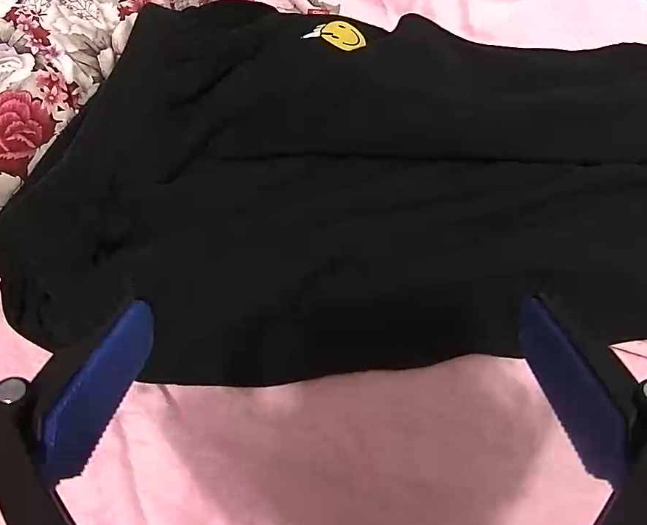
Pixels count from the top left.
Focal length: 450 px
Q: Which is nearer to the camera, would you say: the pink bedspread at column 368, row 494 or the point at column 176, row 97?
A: The pink bedspread at column 368, row 494
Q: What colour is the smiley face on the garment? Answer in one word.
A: Yellow
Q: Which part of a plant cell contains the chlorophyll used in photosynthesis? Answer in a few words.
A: The chloroplasts
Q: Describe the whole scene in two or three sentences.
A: A black piece of clothing with a small smiley face design is spread across a pink cloth. Floral fabric with roses shows in the top left corner. Two gripper jaws with blue pads reach in from the lower left and lower right.
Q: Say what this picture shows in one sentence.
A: A black garment lies on pink fabric in front of a gripper's two open jaws.
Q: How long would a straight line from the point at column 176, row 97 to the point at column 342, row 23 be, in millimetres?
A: Roughly 161 millimeters
